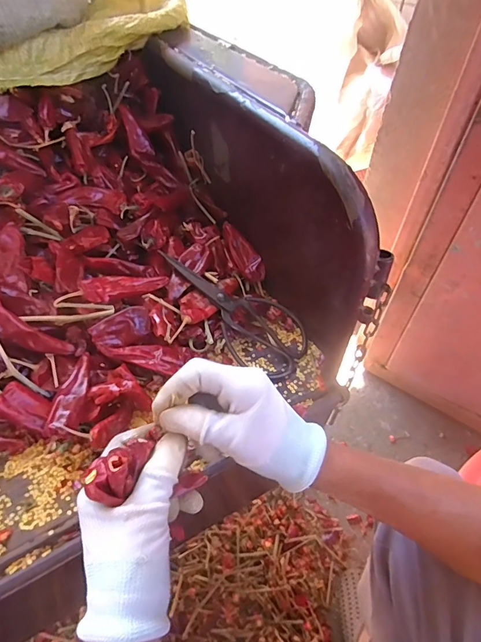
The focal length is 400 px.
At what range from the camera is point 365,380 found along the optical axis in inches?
38.07

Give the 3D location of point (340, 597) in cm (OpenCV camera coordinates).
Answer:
(17.1, 47.2, 67.5)

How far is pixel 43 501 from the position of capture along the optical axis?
34.7cm

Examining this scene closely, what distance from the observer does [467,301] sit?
702mm

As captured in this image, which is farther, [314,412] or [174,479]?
[314,412]

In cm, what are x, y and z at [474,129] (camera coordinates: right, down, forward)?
(32.0, -26.2, 54.2)

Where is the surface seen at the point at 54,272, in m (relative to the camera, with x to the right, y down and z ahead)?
(-0.191, -0.049, 0.405)

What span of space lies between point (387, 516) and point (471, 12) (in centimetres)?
66.1

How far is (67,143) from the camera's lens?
1.618 feet

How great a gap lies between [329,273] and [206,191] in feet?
0.82

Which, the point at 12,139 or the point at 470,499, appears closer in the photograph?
the point at 470,499

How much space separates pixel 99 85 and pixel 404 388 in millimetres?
838

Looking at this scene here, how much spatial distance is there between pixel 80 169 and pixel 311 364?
371mm

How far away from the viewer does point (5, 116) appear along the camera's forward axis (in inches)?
17.31

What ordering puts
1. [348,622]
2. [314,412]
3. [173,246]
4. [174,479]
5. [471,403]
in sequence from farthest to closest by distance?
[471,403] > [348,622] > [173,246] > [314,412] > [174,479]

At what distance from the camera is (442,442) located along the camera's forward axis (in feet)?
2.82

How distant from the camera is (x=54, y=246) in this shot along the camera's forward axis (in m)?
0.42

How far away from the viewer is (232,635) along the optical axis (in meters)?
0.61

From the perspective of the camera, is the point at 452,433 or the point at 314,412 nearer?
the point at 314,412

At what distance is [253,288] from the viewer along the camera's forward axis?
51.1 cm

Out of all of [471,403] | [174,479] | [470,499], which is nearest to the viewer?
[174,479]

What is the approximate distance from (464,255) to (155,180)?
506 millimetres

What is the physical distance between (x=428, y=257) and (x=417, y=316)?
137 mm
